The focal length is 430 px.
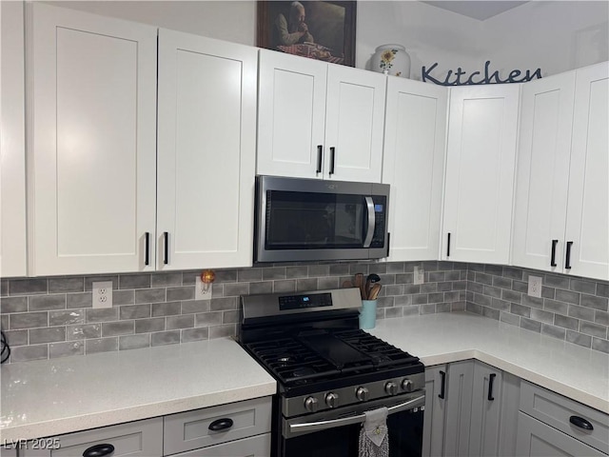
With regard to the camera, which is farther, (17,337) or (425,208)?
(425,208)

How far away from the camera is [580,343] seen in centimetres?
233

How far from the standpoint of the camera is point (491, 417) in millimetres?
2182

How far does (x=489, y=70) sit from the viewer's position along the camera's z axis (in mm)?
2893

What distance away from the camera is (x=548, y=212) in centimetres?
219

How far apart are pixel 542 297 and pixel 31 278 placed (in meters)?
2.66

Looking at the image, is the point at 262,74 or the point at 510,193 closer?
the point at 262,74

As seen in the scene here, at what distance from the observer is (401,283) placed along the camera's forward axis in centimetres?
279

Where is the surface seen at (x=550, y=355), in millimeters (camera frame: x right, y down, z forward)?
(1238, 639, 2172)

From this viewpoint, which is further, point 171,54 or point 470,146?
point 470,146

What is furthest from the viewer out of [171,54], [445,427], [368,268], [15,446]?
[368,268]

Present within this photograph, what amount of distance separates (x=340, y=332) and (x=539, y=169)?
1.36 metres

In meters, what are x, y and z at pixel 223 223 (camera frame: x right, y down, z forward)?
(-0.36, -0.02, 1.91)

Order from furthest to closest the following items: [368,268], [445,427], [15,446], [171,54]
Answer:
[368,268]
[445,427]
[171,54]
[15,446]

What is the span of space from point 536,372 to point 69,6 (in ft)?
8.63

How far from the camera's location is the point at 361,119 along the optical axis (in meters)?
2.18

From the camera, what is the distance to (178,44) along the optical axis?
177 cm

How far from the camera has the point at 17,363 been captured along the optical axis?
1.84 metres

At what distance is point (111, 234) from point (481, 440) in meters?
2.06

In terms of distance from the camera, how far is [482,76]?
290cm

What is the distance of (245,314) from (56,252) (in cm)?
92

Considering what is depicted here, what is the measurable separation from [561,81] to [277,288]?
5.86 ft

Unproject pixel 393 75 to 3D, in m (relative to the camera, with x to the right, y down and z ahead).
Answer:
(0.50, -0.86, 2.43)
